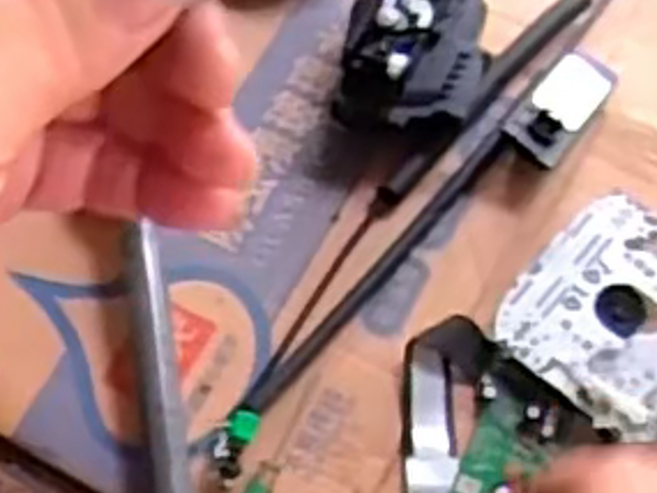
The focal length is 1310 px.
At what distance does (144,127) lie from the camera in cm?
28.3

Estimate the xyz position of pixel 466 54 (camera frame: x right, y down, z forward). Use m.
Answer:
(0.083, -0.115, 0.806)

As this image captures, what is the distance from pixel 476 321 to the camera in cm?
76.8

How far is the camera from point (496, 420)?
74.5cm

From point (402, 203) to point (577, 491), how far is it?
37.2 centimetres

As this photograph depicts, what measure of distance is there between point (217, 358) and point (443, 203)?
6.65 inches

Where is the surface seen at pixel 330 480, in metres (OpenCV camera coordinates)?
(0.001, 0.131, 0.729)

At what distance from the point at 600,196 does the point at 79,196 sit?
0.551 meters

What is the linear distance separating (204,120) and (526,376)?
0.508m

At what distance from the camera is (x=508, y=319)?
0.758 metres

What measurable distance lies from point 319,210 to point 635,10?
0.252 metres

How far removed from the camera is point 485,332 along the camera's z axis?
76.2 centimetres

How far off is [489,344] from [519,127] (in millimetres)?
134

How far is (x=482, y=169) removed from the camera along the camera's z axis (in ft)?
2.668

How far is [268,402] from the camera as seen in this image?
74.2cm

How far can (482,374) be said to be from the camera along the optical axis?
757mm

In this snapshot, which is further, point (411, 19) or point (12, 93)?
point (411, 19)

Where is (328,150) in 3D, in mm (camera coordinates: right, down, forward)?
(0, -59, 819)

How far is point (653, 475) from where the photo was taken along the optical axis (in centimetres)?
45.4
